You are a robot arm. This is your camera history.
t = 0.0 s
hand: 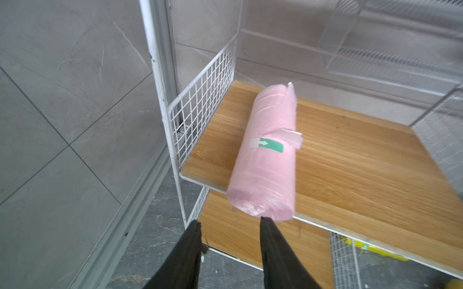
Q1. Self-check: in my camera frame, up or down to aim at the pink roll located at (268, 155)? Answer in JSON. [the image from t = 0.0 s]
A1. {"result": "up"}

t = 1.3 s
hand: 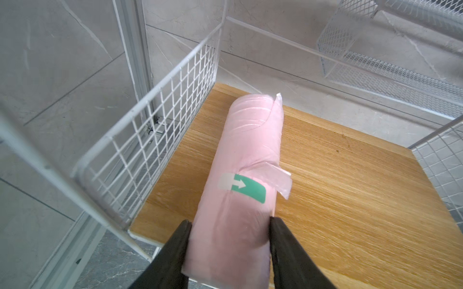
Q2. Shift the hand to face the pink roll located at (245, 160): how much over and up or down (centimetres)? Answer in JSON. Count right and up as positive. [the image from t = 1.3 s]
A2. {"right_cm": 0.9, "up_cm": 3.1}

